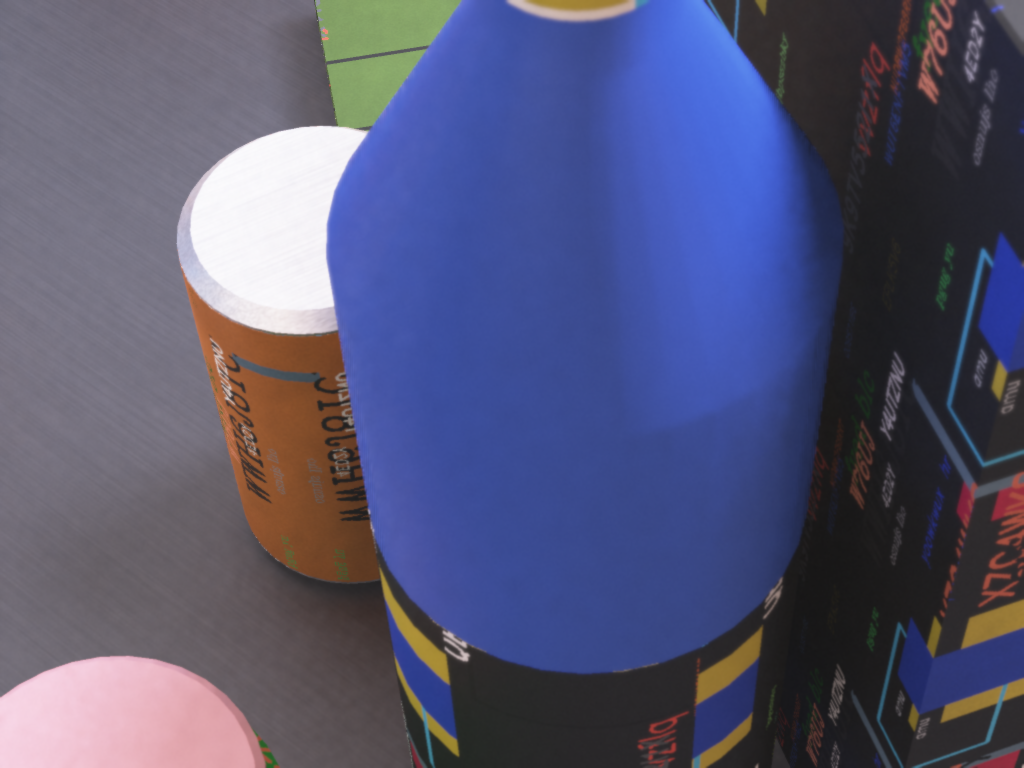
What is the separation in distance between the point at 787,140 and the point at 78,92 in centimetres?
41.4

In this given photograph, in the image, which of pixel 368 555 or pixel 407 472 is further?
pixel 368 555

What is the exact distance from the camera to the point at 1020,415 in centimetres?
35.0

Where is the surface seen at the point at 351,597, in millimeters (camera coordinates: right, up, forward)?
(-45, -59, 586)

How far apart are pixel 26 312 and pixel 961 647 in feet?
1.126

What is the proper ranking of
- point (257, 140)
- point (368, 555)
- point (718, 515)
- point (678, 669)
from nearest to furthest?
point (718, 515) → point (678, 669) → point (257, 140) → point (368, 555)

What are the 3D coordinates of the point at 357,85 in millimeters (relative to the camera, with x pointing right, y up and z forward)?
(-49, 95, 671)

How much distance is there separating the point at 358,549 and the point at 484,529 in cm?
21.2

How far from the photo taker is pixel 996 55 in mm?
307

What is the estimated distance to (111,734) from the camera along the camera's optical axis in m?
0.443

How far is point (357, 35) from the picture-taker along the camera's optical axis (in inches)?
26.94

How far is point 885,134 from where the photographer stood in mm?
357

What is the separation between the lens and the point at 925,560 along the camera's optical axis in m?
0.401

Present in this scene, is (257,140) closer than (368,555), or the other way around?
(257,140)

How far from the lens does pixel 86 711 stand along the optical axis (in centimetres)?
44.6

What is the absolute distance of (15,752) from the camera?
0.441 meters

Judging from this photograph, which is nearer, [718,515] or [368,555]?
[718,515]

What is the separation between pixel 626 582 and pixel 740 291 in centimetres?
6.5

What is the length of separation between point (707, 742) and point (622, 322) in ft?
0.459

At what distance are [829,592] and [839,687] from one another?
0.092ft

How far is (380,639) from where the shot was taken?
1.896 feet

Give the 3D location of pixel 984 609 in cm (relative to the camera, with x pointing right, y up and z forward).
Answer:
(9.1, -4.3, 40.4)

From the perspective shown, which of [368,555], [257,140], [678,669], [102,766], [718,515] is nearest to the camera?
[718,515]
